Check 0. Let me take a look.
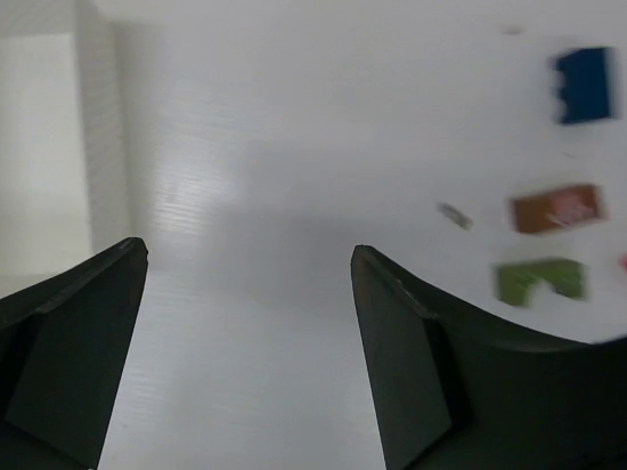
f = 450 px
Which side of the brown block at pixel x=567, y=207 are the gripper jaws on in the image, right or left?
left

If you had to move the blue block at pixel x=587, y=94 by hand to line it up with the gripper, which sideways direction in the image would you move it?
left

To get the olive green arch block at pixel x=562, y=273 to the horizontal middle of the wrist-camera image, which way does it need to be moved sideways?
left

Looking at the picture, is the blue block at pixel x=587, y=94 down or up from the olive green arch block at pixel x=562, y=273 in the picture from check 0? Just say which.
up

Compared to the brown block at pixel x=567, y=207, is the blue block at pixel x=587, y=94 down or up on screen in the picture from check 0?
up

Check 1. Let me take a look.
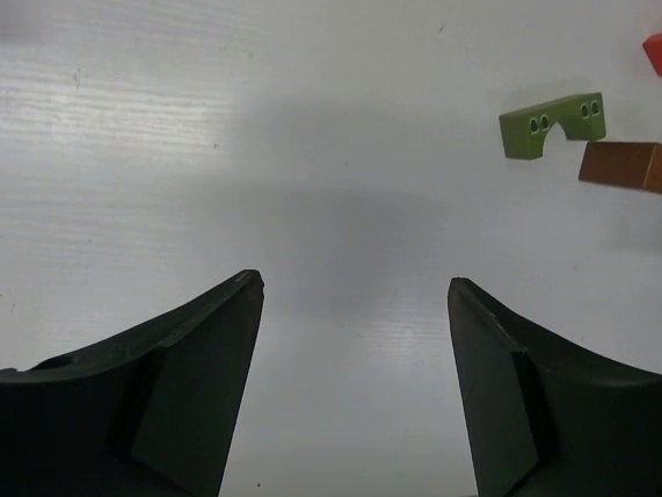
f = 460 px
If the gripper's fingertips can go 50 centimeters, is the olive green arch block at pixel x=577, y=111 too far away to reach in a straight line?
no

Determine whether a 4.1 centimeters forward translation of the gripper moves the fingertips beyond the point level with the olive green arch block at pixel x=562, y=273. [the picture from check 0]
no

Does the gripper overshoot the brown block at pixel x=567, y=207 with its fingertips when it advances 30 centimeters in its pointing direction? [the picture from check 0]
yes

